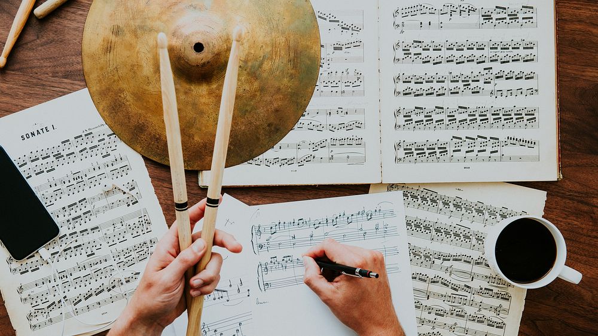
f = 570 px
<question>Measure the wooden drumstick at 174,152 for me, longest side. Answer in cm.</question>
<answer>Approximately 33 cm.</answer>
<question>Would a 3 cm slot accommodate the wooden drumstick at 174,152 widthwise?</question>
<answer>Yes.</answer>
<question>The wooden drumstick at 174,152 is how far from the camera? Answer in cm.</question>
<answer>Approximately 69 cm.</answer>
